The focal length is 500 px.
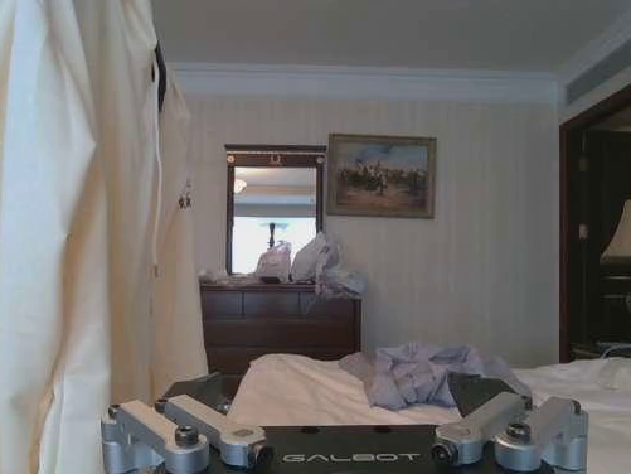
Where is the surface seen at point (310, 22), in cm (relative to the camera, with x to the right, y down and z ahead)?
(-3.1, -131.3, 312.5)

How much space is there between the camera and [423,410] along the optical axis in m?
1.071

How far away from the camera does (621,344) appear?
2378 millimetres

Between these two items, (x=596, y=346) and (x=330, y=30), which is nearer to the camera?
(x=596, y=346)

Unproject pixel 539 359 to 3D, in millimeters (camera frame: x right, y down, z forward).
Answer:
(1667, 915, 3643)

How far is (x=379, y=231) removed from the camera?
3.696 m

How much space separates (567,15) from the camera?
3.046 m

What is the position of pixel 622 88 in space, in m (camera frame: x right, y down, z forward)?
(1.880, -0.902, 3.100)

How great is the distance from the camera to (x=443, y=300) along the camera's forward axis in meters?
3.667

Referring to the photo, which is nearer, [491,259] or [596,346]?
[596,346]

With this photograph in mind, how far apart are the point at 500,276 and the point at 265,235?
69.90 inches

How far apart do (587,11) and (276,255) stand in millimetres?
2375

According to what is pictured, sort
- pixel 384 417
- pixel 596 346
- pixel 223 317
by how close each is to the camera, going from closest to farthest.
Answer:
pixel 384 417, pixel 596 346, pixel 223 317

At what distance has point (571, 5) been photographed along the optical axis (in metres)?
2.940

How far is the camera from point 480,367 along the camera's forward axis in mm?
1256

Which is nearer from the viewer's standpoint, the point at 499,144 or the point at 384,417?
the point at 384,417

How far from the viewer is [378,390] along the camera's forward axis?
3.619ft

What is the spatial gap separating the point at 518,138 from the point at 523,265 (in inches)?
37.87

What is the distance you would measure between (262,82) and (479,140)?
1.676m

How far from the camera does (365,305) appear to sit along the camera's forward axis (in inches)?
143.33

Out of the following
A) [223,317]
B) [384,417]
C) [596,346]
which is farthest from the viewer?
[223,317]

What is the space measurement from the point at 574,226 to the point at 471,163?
0.872 metres

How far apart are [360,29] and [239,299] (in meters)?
1.865
